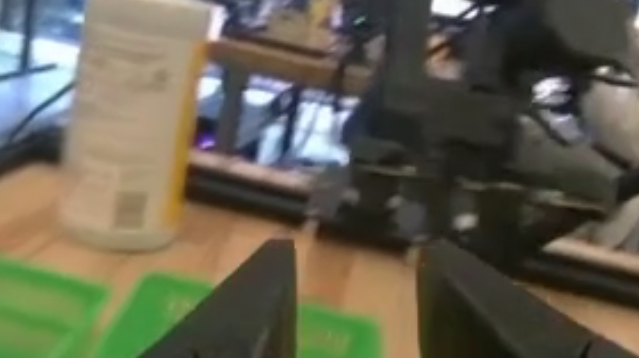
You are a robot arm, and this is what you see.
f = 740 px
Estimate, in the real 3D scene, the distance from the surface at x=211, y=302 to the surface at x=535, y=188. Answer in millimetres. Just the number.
446
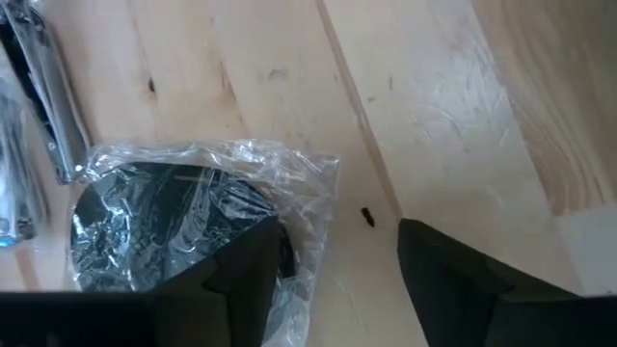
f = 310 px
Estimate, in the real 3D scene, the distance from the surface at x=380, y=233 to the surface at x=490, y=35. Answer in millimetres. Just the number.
73
